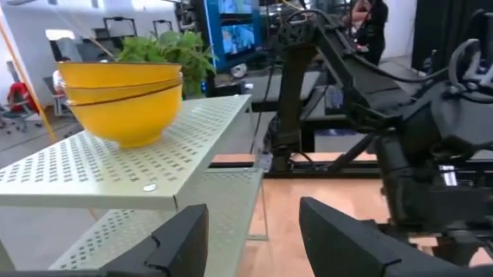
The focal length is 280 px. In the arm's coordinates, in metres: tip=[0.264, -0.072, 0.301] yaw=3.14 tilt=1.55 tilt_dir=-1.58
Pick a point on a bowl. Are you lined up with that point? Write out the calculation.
Bowl: at (129, 120)
Where the gripper would land if it went straight down: (253, 267)
Gap right in the image ~ -0.097 m
Gap up in the image ~ 0.156 m
Image right, in the arm's axes = (cos(yaw), sin(yaw)) = (cos(3.14), sin(3.14)) = (-1.000, 0.002)
Image up, in the arm's axes = (-sin(yaw), cos(yaw)) = (-0.002, -1.000)
Move = gap right * image right + gap up * image up = -0.097 * (-1.000, 0.002) + 0.156 * (-0.002, -1.000) = (0.097, -0.156) m
New position = tip + move = (0.264, -0.072) + (0.097, -0.156) = (0.361, -0.228) m
Length of the move = sqrt(0.097**2 + (-0.156)**2) = 0.184 m
Lined up (within 0.02 m)? 0.184 >= 0.02, so no
